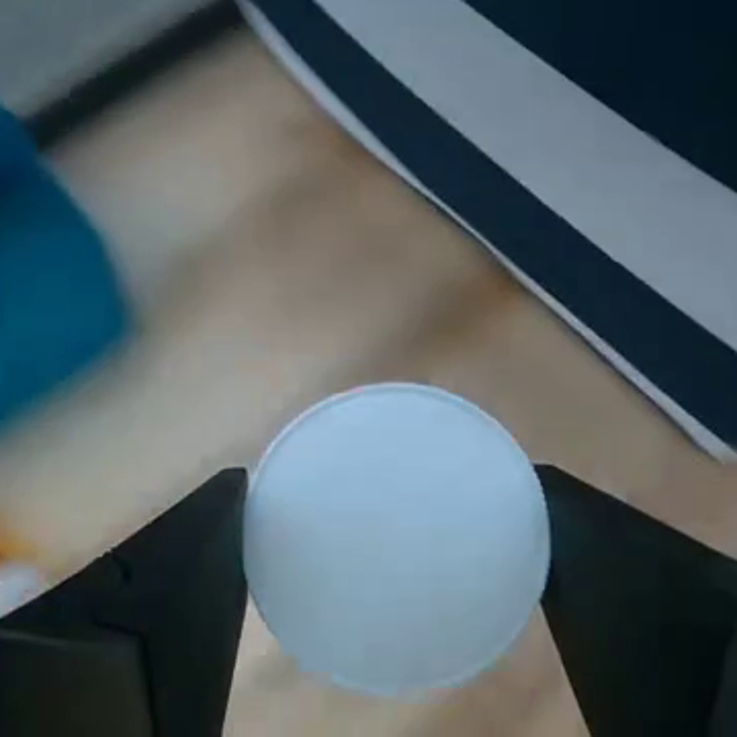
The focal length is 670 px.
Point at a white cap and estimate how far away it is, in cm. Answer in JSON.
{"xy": [398, 521], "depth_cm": 9.8}
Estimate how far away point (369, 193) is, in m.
0.345
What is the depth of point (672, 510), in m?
0.280
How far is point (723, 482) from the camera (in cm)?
28.3
